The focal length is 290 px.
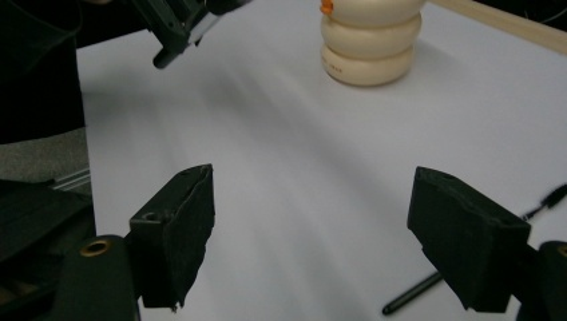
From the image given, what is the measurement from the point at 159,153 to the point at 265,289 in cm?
17.5

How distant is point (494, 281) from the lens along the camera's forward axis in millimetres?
69

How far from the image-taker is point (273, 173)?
256 millimetres

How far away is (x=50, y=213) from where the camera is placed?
0.990 ft

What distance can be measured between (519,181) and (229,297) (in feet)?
0.761

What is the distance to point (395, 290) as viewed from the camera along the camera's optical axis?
0.596 ft

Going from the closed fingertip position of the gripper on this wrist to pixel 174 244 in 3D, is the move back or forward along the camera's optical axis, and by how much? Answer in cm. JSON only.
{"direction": "back", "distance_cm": 4.4}

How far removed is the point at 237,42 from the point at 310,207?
296mm

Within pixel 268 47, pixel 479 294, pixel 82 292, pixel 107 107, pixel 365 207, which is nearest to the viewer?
pixel 82 292

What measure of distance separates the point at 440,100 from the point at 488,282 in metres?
0.262

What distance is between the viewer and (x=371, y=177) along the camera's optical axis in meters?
0.240

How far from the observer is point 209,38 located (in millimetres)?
438

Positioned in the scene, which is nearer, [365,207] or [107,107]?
[365,207]

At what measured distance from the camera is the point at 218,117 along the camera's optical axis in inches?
12.40

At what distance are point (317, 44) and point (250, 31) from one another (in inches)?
4.48

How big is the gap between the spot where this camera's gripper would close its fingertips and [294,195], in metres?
0.127

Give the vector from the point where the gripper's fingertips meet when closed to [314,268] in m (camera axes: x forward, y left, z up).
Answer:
(0.085, -0.013, -0.067)

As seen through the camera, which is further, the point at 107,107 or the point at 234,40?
the point at 234,40

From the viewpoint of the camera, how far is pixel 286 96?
1.063 feet

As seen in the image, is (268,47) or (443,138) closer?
(443,138)

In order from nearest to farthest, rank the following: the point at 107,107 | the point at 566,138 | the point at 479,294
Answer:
the point at 479,294
the point at 566,138
the point at 107,107

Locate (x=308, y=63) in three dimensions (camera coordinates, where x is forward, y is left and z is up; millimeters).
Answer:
(363, -31, 121)

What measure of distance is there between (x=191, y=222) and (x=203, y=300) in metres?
0.141

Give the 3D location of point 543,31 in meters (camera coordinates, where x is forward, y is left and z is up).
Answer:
(0.399, -0.359, 0.178)

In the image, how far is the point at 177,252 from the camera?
7.0 centimetres

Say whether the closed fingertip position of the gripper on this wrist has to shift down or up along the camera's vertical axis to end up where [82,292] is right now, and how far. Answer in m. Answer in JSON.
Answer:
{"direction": "down", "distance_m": 0.016}

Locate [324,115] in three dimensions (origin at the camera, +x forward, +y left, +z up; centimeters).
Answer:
(29.6, -4.2, 4.5)
